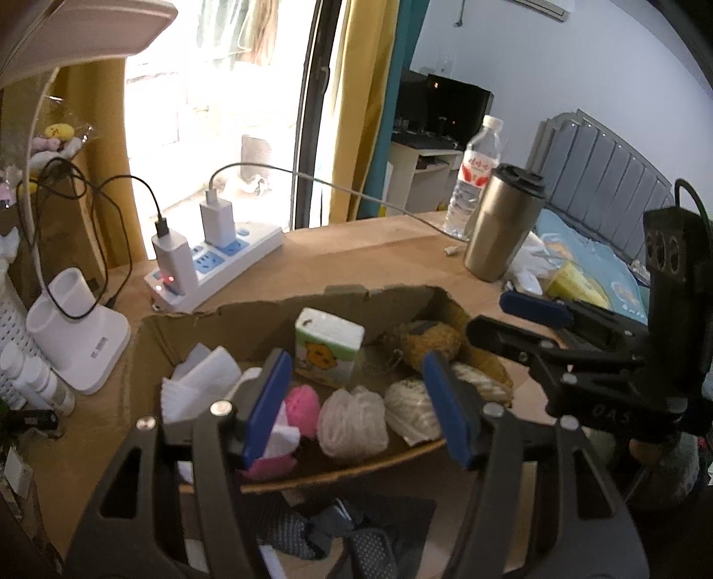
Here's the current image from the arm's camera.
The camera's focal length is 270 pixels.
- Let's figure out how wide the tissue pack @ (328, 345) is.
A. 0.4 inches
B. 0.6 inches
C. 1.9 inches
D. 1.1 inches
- C
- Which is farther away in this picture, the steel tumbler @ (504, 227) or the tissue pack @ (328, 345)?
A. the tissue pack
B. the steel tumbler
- B
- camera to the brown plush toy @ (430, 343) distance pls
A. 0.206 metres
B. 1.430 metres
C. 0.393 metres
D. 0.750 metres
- A
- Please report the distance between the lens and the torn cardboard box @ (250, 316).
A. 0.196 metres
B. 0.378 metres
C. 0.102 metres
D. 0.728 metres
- A
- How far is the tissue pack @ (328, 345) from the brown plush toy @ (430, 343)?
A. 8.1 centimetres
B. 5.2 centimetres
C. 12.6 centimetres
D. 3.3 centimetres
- A
